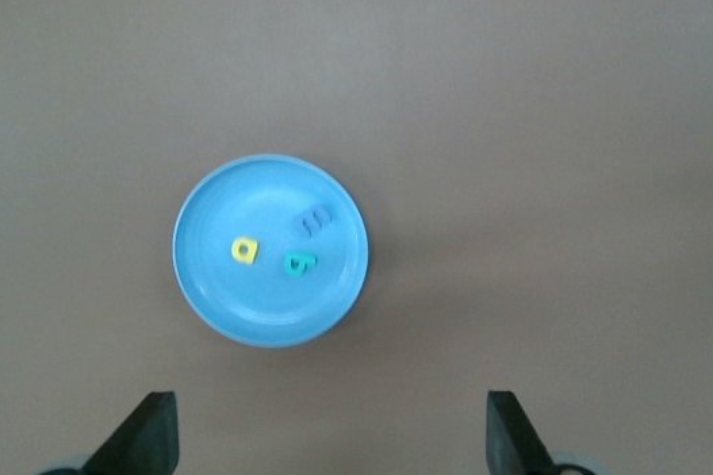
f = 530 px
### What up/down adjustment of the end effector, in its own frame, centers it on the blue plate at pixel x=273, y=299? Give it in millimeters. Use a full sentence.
The TCP, moving up or down in the gripper frame to center on the blue plate at pixel x=273, y=299, needs to go 73 millimeters down.

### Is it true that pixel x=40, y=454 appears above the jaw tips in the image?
No.

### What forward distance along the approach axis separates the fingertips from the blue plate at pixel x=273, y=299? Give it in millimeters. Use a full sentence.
The approach-axis offset between the TCP and the blue plate at pixel x=273, y=299 is 390 millimeters.

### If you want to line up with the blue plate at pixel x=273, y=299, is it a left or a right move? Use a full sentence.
In the photo, the blue plate at pixel x=273, y=299 is found to the left of the gripper.

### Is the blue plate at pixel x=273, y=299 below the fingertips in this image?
No.

